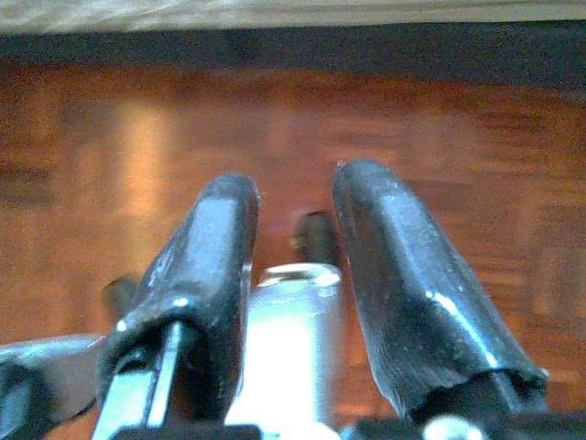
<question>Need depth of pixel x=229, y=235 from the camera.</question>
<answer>Around 6 cm.</answer>
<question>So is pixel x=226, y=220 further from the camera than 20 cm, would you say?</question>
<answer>Nope.</answer>
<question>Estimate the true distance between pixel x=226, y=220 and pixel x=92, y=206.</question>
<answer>Around 72 cm.</answer>
